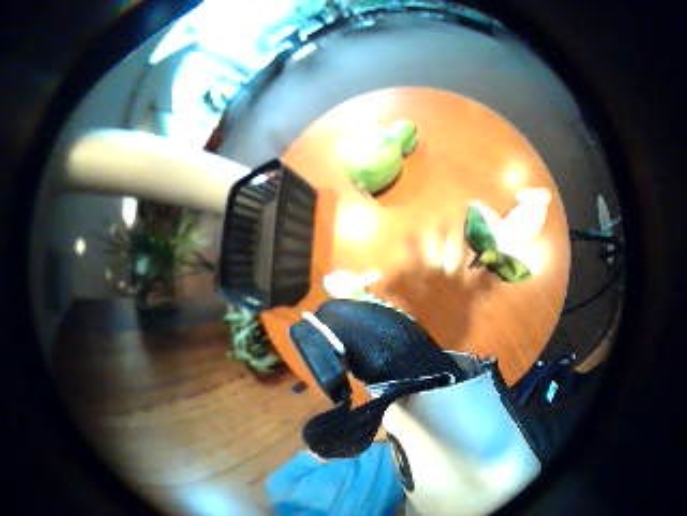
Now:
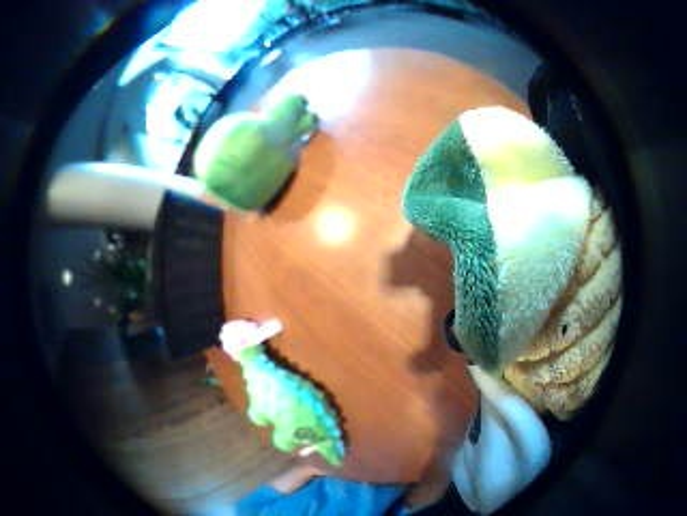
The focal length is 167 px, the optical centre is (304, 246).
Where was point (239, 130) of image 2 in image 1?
[386, 142]
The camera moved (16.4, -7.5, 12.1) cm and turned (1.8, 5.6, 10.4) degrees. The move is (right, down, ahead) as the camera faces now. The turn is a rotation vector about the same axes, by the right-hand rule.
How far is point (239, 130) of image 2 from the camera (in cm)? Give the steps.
Same point in image 1: (386, 142)
Lens distortion: too large to triangulate
Depth by eye ≈ 15.7 cm
